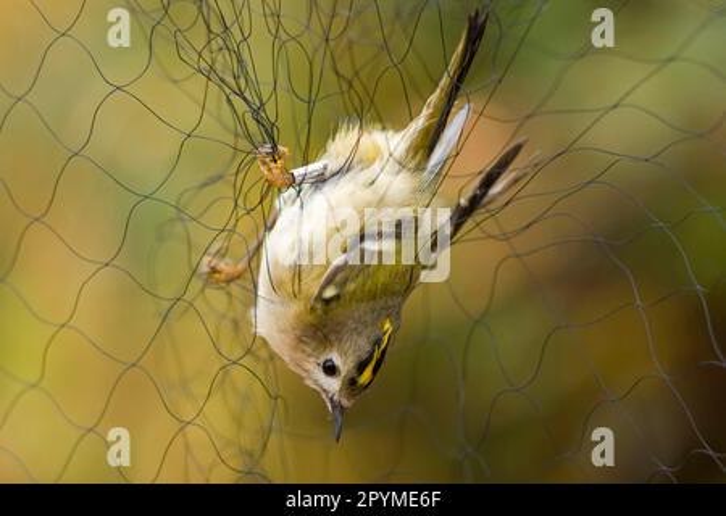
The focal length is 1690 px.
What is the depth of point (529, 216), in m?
0.423
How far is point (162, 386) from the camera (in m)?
0.427
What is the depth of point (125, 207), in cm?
43.8
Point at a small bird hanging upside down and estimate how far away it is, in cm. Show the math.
Position in the image: (339, 286)
Opposite edges: (287, 363), (484, 15)
Apparent size = sqrt((484 - 287)^2 + (363 - 15)^2) = 400 px
Actual size ≈ 7.9 cm
Depth = focal length * actual size / apparent size = 1690 * 7.9 / 400 = 33.4 cm
